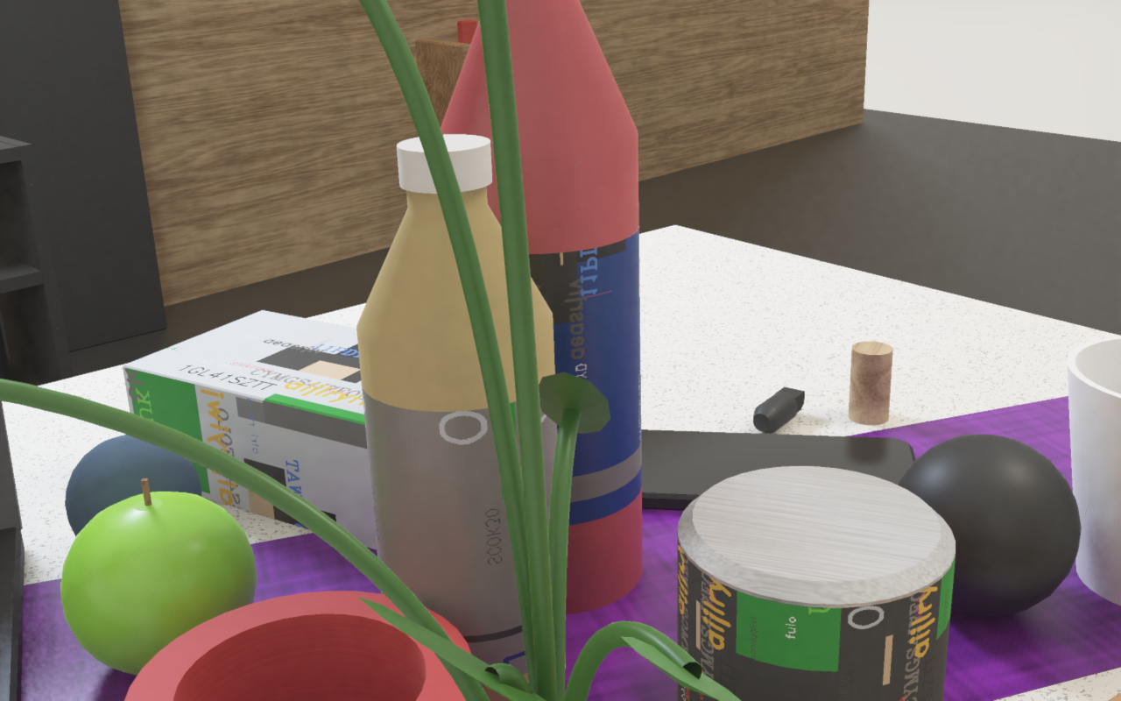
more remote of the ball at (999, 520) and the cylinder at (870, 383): the cylinder
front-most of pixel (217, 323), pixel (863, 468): pixel (863, 468)
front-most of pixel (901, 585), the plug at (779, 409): pixel (901, 585)
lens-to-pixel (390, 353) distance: 395 mm
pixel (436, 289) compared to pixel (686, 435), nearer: pixel (436, 289)
